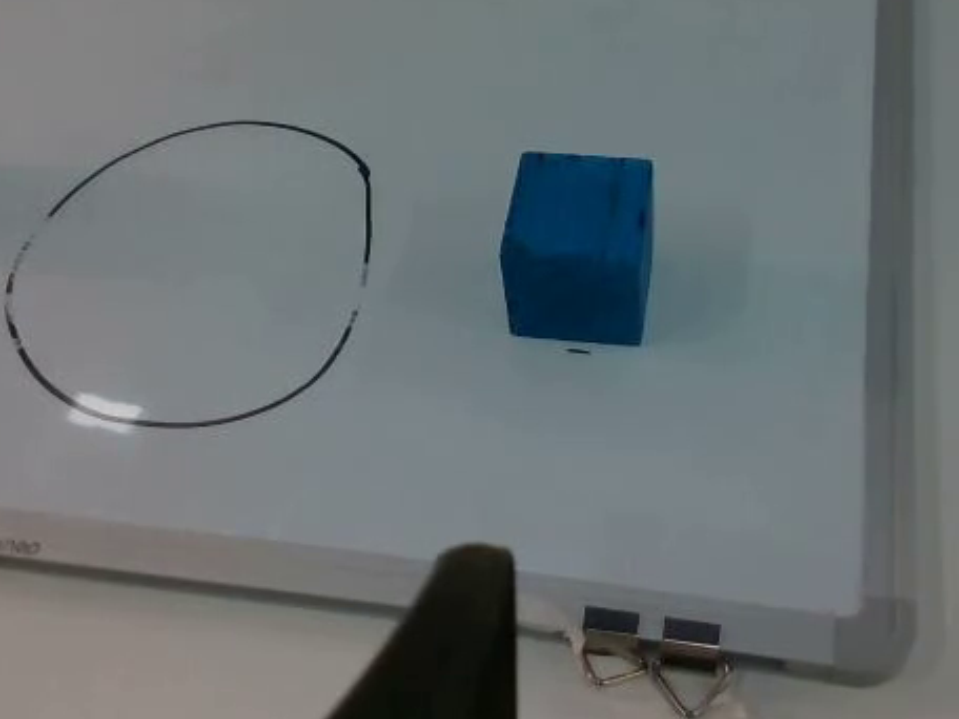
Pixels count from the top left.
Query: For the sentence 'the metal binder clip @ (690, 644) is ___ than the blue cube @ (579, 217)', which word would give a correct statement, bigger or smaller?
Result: Smaller.
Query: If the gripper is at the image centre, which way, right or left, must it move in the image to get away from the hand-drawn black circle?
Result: Right.
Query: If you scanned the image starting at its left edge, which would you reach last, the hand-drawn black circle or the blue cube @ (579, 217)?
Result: The blue cube.
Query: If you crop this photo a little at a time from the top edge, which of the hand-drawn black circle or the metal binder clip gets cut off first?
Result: The hand-drawn black circle.
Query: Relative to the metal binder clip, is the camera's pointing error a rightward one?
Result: No.
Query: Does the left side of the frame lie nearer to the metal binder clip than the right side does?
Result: No.
